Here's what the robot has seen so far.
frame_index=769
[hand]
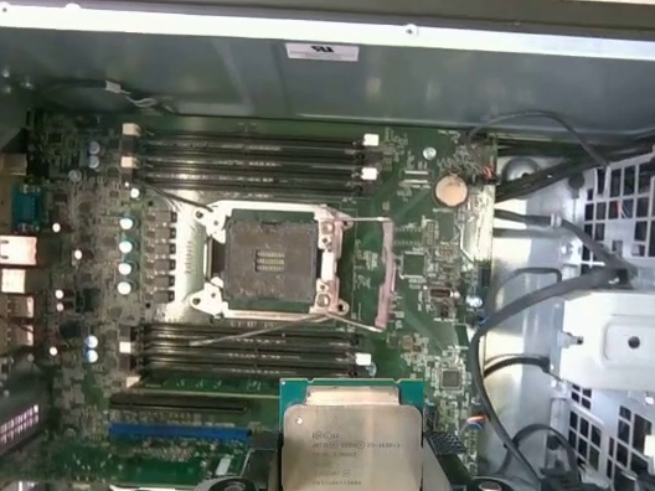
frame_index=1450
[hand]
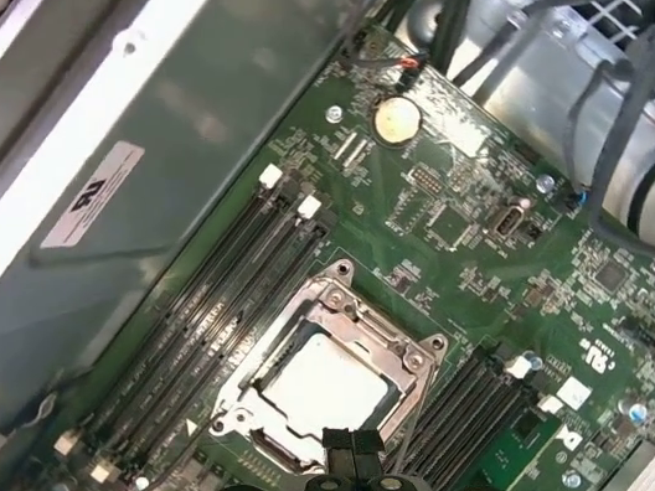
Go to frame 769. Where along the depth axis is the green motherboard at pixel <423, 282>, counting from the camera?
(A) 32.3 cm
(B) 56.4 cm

A

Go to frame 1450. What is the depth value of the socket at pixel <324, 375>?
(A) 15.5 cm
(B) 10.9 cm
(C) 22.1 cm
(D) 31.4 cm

C

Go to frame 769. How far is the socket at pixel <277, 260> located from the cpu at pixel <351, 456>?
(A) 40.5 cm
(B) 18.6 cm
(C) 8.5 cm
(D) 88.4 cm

B

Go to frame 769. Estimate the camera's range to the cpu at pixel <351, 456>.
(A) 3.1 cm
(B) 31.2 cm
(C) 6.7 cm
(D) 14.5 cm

D

